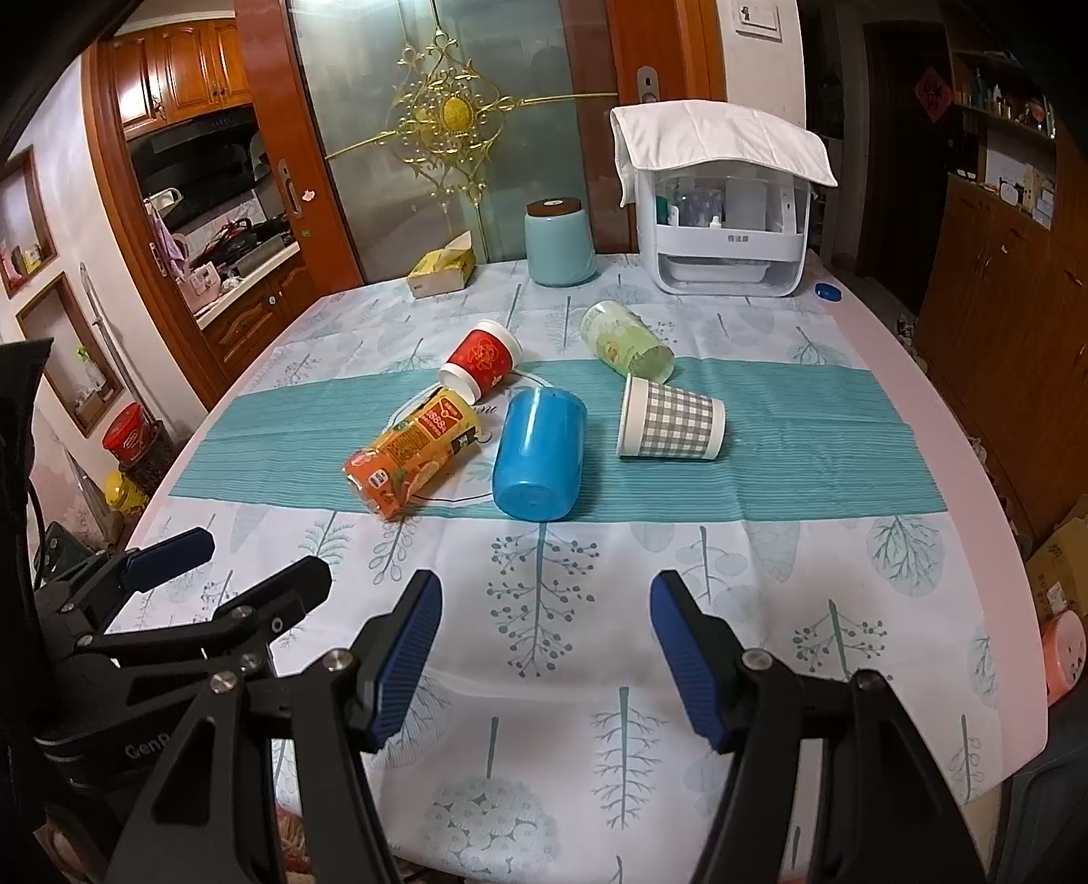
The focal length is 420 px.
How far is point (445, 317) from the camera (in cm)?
61.2
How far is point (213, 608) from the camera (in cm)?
30.5
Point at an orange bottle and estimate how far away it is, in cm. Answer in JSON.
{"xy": [415, 451], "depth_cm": 33.9}
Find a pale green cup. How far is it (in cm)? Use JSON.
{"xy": [626, 339], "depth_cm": 40.2}
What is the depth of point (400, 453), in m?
0.332
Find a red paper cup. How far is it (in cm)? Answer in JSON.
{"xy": [481, 362], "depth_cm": 41.9}
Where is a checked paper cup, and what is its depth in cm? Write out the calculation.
Pixel: (670, 419)
Endpoints: (669, 459), (676, 388)
Apparent span = √((676 - 669)² + (459 - 388)²) = 71 px
Actual span ≈ 5.9 cm
Depth = focal length · actual span / apparent span = 420 · 5.9 / 71 = 34.9 cm
